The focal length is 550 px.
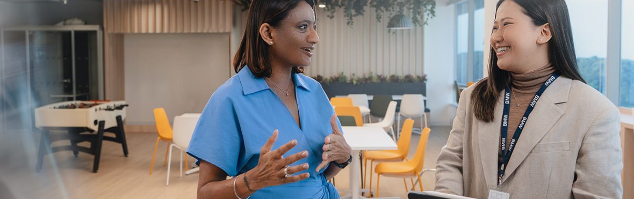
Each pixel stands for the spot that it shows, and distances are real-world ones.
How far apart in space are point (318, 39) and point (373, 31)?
31.0ft

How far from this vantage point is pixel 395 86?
10.1m

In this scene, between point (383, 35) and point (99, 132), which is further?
point (383, 35)

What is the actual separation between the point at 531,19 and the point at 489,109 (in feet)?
0.74

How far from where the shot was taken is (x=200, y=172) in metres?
1.08

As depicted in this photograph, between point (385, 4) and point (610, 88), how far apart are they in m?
5.50

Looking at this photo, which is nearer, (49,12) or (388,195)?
(388,195)

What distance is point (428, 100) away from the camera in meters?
10.5

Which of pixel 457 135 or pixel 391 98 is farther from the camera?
pixel 391 98

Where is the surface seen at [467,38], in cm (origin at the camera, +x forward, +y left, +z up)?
(970, -265, 108)

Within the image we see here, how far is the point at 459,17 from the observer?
1037cm

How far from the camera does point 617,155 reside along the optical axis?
3.65 feet

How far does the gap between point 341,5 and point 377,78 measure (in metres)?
1.51

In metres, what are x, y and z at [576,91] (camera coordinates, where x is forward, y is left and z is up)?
(1.14, -0.54, 0.02)

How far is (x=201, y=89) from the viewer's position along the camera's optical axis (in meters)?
10.2

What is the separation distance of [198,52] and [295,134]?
9.30 meters

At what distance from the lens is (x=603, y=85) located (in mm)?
4956

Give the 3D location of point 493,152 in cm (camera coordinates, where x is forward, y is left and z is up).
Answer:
(121, -39, -12)

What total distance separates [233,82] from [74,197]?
528 millimetres

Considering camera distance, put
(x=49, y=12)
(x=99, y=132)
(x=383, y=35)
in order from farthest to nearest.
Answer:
(x=383, y=35) > (x=49, y=12) > (x=99, y=132)

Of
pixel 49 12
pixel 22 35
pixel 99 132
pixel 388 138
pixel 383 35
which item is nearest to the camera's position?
pixel 22 35

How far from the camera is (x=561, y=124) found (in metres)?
1.13

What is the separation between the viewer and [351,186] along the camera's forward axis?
406 cm
